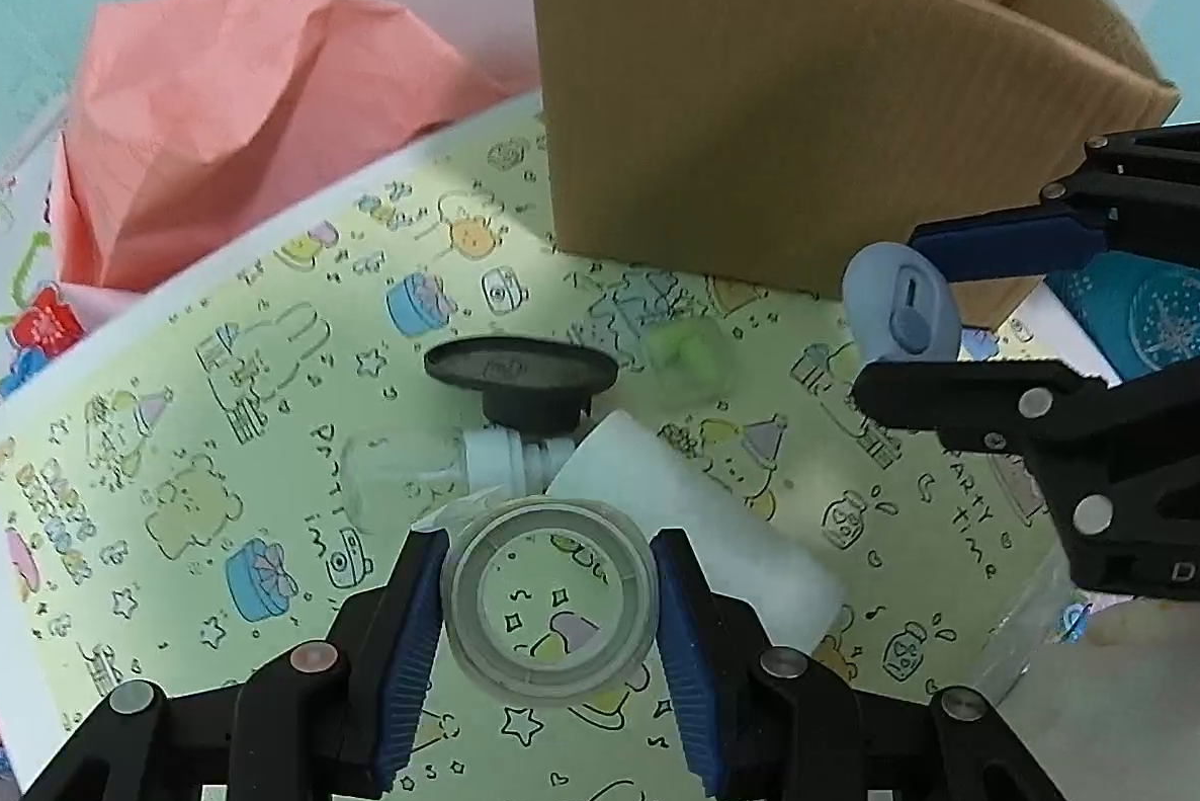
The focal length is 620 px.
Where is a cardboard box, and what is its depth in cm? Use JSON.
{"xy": [790, 118], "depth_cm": 17.4}
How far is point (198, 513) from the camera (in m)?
0.22
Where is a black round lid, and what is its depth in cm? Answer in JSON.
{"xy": [522, 372], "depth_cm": 21.7}
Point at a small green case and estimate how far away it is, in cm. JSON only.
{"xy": [684, 356], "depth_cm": 24.0}
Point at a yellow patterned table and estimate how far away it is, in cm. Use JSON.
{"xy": [153, 483], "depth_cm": 22.8}
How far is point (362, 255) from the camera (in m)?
0.28
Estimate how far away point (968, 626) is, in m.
0.19
